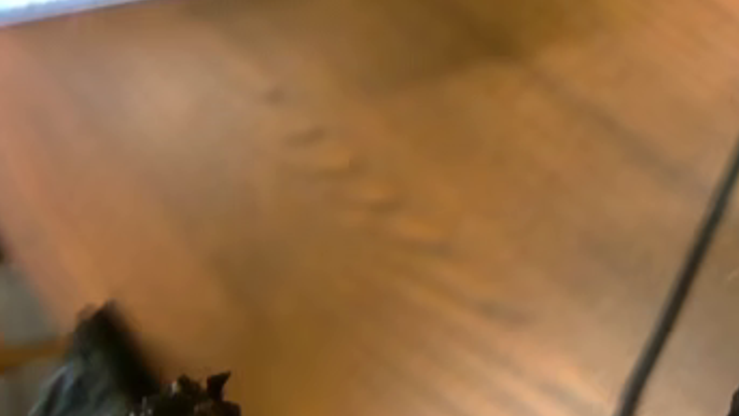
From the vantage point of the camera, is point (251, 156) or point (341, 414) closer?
point (341, 414)

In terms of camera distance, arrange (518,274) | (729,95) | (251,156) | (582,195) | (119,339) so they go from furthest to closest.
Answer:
(119,339) > (251,156) > (518,274) > (582,195) > (729,95)

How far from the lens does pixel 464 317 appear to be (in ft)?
1.03

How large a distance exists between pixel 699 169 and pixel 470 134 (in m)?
0.10

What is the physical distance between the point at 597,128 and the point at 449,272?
0.10 meters

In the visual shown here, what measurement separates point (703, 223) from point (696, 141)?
0.03m

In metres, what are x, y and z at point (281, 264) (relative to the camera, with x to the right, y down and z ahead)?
(-0.045, 0.030, 0.391)

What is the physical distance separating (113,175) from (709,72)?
393 mm

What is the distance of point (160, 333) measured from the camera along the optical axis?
468 millimetres

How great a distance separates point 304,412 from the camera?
38.4 centimetres

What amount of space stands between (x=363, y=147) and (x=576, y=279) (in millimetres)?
126

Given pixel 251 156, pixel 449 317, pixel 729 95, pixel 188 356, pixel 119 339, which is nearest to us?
pixel 729 95

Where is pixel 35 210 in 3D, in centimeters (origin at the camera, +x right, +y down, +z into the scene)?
(-24.7, 0.0, 57.0)

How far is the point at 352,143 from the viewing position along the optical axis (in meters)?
0.35

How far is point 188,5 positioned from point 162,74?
1.87 inches

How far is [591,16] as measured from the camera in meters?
0.26

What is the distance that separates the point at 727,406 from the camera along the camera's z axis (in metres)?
0.24

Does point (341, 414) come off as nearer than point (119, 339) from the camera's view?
Yes

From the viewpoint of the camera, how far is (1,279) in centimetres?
244.3

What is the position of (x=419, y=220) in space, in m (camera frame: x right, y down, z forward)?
(0.024, 0.006, 0.327)

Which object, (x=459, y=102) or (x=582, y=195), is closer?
(x=582, y=195)

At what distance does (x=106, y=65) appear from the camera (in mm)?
498

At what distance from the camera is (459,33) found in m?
0.31
